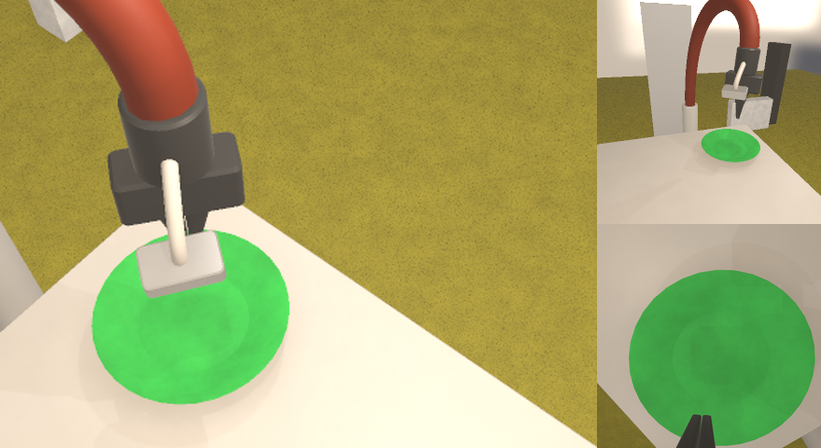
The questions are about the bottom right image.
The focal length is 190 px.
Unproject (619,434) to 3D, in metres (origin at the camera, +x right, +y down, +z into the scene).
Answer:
(-0.522, 0.574, 1.144)

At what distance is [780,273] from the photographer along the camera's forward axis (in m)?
0.228

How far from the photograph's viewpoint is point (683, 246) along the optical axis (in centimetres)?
22.2

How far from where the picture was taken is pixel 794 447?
3.790 feet

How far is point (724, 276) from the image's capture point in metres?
0.207

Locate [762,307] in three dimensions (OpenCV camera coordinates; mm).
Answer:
(63, -33, 224)

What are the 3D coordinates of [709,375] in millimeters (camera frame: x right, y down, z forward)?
(1, 52, 253)

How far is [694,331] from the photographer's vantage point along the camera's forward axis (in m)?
0.240

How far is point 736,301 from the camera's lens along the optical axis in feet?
0.741

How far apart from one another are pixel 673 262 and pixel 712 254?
0.047 meters

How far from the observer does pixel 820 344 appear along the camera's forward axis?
0.246 meters

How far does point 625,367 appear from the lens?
0.256m

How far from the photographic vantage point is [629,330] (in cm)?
24.5
